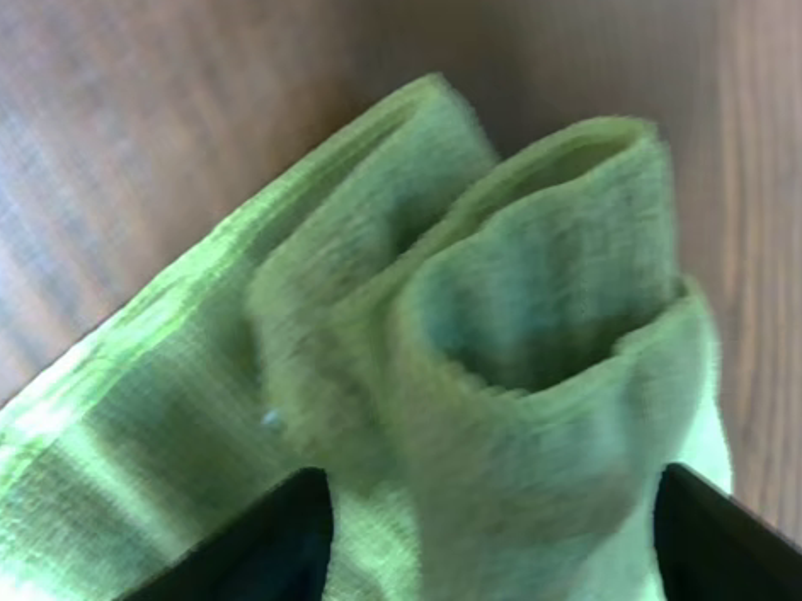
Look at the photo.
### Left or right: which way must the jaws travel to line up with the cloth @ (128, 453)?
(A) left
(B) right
(A) left

